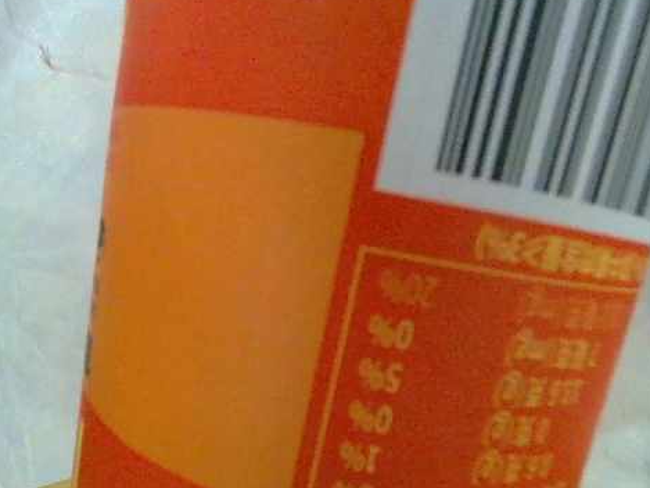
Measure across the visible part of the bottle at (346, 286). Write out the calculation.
Physical span ≈ 5.5 cm
Opposite edges: (98, 260), (627, 317)
Span in pixels = √((627 - 98)² + (317 - 260)²) = 532 px
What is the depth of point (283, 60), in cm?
4.5
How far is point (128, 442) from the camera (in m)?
0.054
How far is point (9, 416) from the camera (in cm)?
11.7
